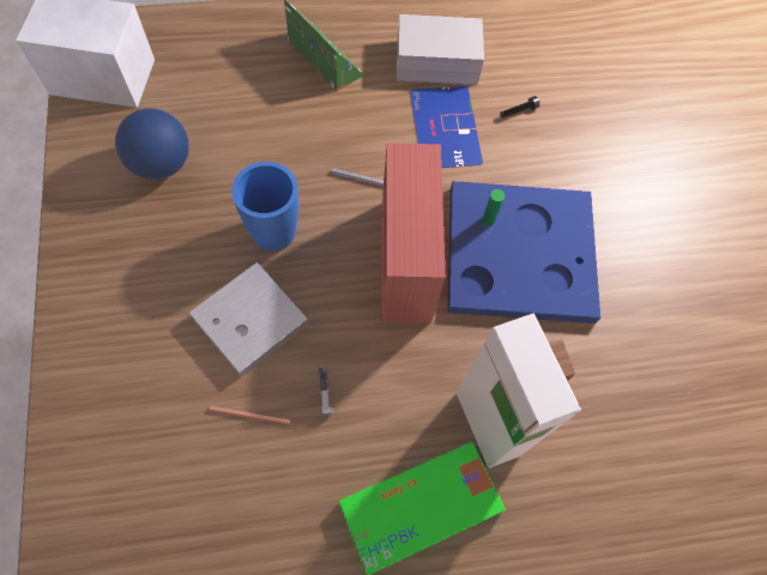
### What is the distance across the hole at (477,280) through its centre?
26 millimetres

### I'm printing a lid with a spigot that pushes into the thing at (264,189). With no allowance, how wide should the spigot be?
40 millimetres

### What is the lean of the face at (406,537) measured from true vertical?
90°

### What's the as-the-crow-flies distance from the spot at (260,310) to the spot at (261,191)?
94 millimetres

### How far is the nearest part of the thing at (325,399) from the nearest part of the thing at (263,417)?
21 millimetres

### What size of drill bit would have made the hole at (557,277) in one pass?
24 millimetres

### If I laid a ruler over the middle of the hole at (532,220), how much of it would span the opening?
31 millimetres

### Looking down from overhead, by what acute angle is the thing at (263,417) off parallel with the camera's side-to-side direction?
9°

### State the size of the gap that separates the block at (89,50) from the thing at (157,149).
37 millimetres

